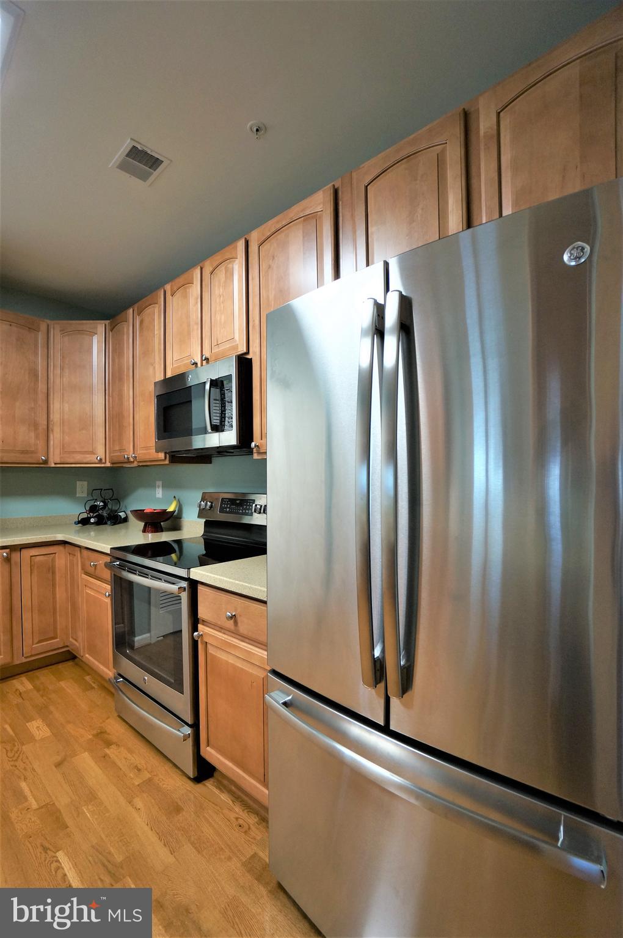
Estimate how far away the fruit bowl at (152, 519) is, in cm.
274.8
